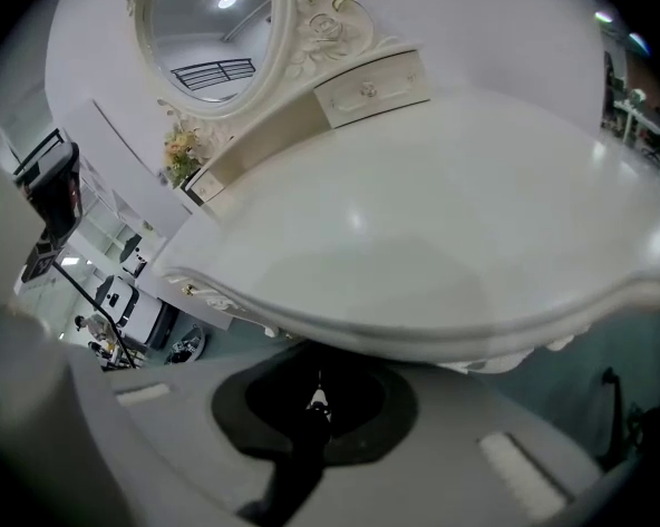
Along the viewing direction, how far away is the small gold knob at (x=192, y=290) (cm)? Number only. 37.4
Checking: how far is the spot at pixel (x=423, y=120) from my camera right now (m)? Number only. 0.148
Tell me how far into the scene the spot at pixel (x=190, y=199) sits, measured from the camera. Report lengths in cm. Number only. 83.8
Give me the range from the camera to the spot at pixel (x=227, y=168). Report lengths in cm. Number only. 42.2
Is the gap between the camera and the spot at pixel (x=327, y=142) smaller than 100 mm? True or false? False.
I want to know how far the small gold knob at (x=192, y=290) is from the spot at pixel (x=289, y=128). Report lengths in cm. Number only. 47.0
